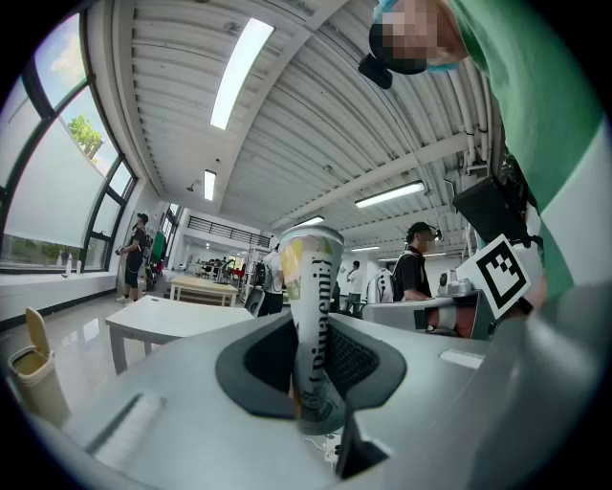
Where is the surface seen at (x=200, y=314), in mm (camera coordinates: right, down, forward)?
(-700, 480, 787)

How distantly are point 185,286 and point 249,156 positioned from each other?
2.200m

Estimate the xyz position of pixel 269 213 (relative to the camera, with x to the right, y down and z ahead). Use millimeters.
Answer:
(-1064, -892, 4235)

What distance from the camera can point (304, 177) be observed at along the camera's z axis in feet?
8.131

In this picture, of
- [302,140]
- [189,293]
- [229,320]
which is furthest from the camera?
[189,293]

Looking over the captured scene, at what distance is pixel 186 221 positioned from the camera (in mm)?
4860

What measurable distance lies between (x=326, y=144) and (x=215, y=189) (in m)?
2.525

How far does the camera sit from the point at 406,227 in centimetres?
364.9

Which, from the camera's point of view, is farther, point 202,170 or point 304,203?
point 304,203

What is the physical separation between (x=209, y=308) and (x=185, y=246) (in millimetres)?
5938

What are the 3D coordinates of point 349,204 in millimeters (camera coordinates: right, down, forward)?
(1029, -890, 3135)

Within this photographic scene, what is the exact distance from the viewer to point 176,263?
15.526 ft

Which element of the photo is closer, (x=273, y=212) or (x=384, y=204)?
(x=384, y=204)

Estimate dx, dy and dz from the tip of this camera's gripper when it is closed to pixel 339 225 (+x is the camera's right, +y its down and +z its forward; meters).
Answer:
(1.096, -0.611, 4.252)

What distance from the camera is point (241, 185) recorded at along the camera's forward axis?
2.863 m

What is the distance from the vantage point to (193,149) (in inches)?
71.97

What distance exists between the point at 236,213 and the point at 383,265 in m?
5.469

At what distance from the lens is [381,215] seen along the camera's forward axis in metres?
3.411

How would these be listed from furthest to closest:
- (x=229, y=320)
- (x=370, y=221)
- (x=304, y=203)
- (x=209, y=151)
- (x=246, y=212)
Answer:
(x=246, y=212) → (x=370, y=221) → (x=304, y=203) → (x=209, y=151) → (x=229, y=320)

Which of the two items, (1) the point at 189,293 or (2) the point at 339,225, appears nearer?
(1) the point at 189,293

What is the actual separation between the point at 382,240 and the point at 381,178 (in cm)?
307.8

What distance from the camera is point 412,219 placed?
3.110 meters

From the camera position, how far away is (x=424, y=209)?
106.43 inches

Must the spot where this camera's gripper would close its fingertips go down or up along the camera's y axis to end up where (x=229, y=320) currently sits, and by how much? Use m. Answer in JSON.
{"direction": "down", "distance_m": 0.462}

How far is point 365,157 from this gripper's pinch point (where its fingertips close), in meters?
2.316

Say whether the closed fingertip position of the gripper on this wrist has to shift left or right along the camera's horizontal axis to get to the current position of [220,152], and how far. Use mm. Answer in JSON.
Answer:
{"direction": "left", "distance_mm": 1392}

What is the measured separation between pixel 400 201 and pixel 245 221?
4.404 m
